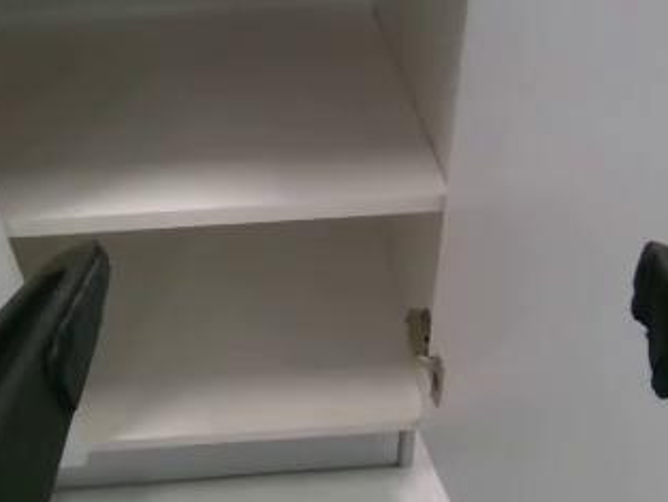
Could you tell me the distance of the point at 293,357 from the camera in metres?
0.794

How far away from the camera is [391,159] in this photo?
0.627 m

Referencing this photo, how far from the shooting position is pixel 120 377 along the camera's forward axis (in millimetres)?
779

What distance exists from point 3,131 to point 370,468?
54.6 cm

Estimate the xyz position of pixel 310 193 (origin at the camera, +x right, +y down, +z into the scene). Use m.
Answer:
(-0.021, -0.047, 0.586)

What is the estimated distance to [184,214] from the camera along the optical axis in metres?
0.570

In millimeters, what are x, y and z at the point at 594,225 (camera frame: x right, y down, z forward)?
(138, -13, 374)

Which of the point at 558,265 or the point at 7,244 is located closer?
the point at 558,265

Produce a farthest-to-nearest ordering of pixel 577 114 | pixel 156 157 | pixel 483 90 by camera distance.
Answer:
pixel 156 157, pixel 483 90, pixel 577 114

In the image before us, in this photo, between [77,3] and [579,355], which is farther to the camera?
[77,3]

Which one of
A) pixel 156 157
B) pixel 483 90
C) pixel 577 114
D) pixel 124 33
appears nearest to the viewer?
pixel 577 114

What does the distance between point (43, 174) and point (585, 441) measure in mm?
489

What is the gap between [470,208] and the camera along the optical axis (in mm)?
540

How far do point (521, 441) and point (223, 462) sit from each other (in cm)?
42.7

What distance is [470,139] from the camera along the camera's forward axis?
0.523m

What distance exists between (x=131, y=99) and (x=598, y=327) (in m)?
0.532

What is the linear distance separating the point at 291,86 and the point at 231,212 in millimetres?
224

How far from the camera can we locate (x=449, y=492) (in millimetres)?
682

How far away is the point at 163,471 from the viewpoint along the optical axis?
813 millimetres

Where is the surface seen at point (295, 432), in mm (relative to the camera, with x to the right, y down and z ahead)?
(-42, 193, 728)

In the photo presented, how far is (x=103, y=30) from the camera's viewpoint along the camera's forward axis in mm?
855

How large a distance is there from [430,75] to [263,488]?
50.3 centimetres

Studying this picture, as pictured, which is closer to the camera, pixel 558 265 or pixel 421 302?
pixel 558 265
